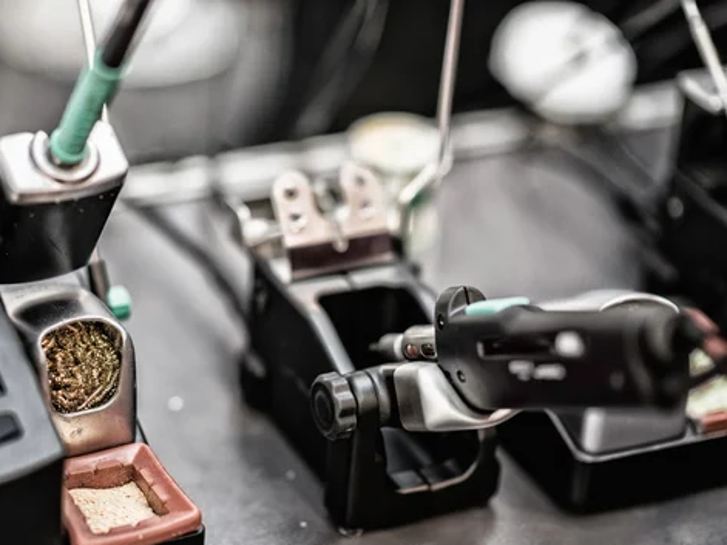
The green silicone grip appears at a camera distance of 79.6 centimetres.
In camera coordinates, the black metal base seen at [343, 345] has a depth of 99.0 centimetres.
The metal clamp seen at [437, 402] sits 83.7 centimetres from the camera.
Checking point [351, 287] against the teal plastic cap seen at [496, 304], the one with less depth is the teal plastic cap seen at [496, 304].
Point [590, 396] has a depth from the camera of 74.5 centimetres.
